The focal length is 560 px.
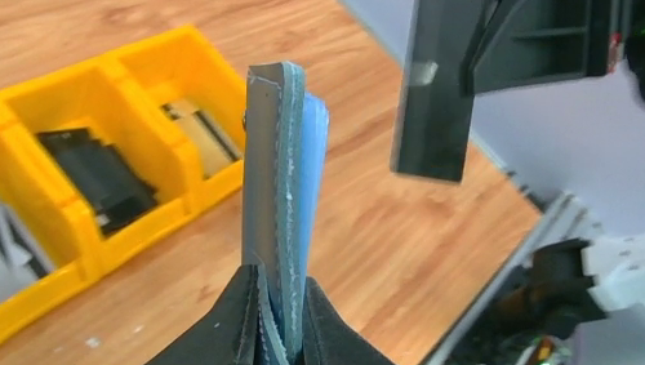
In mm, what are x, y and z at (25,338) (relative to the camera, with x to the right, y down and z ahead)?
(-250, 131, 444)

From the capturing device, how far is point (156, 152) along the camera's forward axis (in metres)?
0.53

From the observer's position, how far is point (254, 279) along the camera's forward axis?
0.12m

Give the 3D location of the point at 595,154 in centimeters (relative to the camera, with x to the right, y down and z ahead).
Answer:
(40.7, -4.1, 86.3)

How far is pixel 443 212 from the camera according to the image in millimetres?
762

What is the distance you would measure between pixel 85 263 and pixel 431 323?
392mm

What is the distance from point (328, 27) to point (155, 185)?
0.43 meters

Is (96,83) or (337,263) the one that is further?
(337,263)

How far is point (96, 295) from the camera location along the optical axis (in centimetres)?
49.0

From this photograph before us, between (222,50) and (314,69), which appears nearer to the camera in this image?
(222,50)

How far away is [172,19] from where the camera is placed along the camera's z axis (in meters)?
0.73

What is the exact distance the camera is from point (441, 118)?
0.25 metres

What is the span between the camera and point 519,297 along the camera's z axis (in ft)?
2.16

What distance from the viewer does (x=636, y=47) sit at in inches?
14.55

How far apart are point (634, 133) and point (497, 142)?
0.20 metres

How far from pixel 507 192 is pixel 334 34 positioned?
0.35 metres

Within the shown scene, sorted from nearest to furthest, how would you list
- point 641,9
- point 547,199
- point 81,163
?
point 641,9 < point 81,163 < point 547,199

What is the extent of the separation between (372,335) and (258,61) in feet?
1.28

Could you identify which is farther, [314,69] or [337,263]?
[314,69]

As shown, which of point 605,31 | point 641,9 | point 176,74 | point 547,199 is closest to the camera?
point 605,31

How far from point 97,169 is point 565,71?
429 mm

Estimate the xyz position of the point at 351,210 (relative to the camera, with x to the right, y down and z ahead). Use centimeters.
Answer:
(3.4, 3.5, 68.7)

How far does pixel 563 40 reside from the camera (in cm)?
29.3
